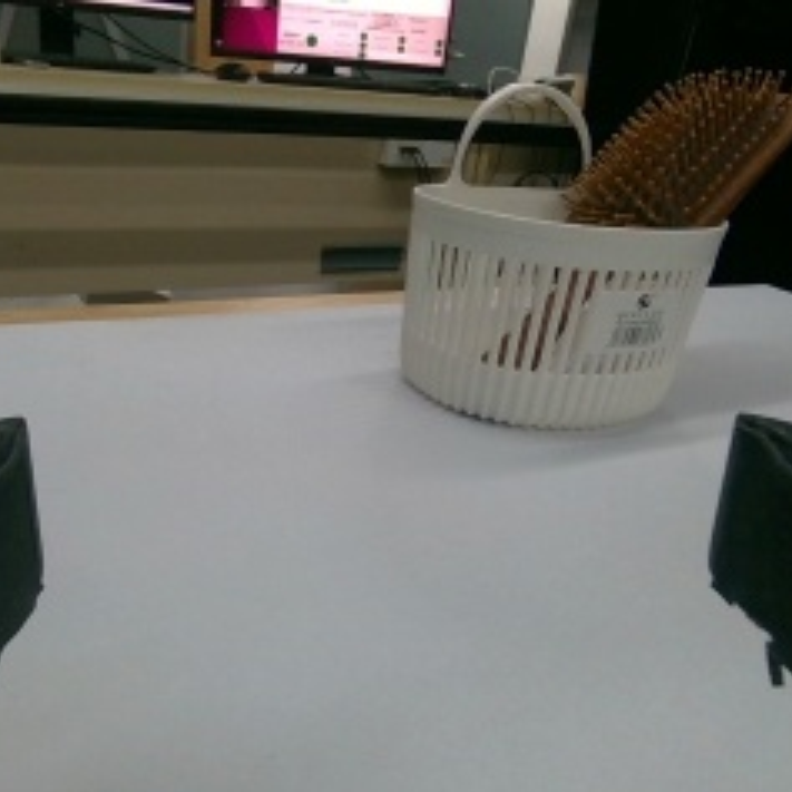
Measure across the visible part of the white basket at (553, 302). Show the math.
Real size ≈ 14.1 cm
Edge pixels: (413, 215), (689, 317)
Size in pixels = √((689 − 413)² + (317 − 215)²) = 294 px
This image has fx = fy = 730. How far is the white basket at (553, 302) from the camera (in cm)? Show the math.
Depth = focal length × real size / size in pixels = 730 × 14.1 / 294 = 35.0 cm
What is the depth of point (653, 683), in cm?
20.7
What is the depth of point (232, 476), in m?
0.30
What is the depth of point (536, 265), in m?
0.32
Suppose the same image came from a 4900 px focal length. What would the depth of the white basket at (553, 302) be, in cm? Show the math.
Depth = focal length × real size / size in pixels = 4900 × 14.1 / 294 = 235.0 cm
